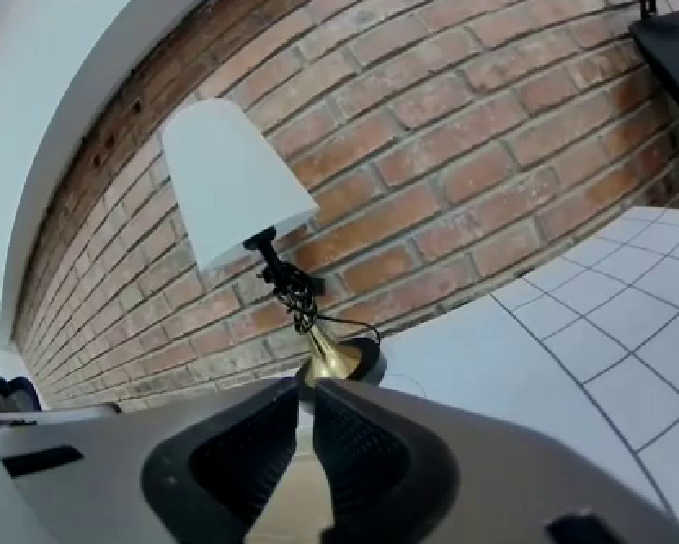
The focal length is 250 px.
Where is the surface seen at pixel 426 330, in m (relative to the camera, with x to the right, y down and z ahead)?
(0.122, 0.081, 0.339)

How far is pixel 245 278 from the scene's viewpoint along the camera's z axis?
416mm

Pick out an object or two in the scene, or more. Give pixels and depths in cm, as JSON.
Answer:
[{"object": "lamp", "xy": [234, 185], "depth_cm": 21.7}]

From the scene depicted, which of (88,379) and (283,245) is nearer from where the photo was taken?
(283,245)

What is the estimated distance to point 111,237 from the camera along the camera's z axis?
0.455m

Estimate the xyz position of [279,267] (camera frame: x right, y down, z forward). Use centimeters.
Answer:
(-7.2, -0.6, 29.5)

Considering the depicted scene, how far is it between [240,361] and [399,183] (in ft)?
1.447

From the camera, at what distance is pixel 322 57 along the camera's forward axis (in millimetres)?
308

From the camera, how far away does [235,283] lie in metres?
0.424

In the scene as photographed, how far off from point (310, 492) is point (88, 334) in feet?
2.988

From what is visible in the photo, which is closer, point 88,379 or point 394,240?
point 394,240

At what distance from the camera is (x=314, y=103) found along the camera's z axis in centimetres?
32.9

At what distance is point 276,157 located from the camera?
0.247 meters

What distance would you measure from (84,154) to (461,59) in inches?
34.32

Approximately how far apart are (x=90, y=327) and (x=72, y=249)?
270mm

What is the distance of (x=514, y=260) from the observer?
1.133ft

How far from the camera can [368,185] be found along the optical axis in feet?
1.149

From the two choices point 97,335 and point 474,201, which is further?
point 97,335
